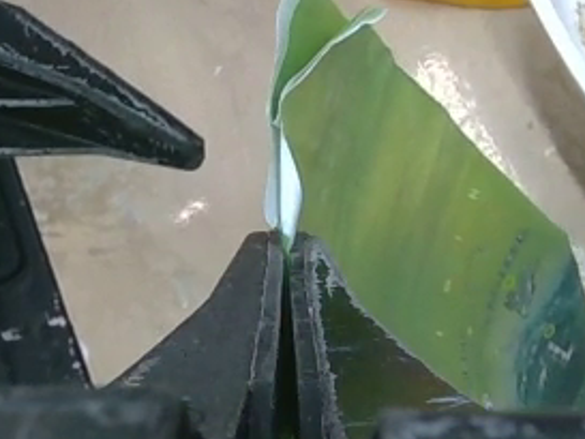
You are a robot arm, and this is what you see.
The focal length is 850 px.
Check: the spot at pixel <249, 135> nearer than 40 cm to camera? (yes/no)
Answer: no
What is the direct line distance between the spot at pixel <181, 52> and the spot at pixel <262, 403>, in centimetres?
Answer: 46.9 cm
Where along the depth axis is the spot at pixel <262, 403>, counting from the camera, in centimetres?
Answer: 8.0 cm
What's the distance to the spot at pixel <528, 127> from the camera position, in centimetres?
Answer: 46.0 cm
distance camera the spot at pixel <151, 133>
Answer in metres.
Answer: 0.215 m
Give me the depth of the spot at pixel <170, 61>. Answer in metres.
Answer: 0.528 m
